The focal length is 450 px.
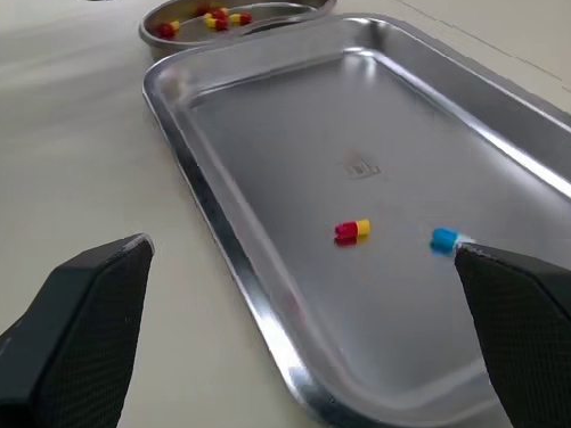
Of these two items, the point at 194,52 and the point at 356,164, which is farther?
the point at 194,52

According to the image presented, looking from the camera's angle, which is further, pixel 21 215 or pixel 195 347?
pixel 21 215

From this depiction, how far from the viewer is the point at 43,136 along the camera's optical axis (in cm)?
31.4

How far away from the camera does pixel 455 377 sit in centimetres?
17.2

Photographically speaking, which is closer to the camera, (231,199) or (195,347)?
(195,347)

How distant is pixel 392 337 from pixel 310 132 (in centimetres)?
15.3

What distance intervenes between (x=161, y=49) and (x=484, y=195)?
0.274 metres

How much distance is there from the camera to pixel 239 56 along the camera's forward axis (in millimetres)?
336

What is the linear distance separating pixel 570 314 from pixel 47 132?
339 mm

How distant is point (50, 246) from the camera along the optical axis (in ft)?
0.777

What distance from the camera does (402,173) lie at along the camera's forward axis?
260 mm

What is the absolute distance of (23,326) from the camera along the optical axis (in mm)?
62

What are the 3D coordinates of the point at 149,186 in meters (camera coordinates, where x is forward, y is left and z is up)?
(0.266, 0.082, 0.017)

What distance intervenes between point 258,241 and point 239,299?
0.035m

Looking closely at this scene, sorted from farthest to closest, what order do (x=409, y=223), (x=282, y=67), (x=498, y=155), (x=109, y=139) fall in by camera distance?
(x=282, y=67)
(x=109, y=139)
(x=498, y=155)
(x=409, y=223)

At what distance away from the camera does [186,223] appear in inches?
9.46

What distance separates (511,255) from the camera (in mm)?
89

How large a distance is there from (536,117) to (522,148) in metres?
0.019

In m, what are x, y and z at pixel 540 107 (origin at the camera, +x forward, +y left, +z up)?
(0.257, -0.146, 0.061)

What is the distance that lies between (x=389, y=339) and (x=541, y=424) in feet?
0.374

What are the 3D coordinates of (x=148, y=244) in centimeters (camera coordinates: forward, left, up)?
(10.1, 3.1, -0.7)

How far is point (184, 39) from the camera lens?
408 mm

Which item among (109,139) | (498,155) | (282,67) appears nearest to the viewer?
(498,155)
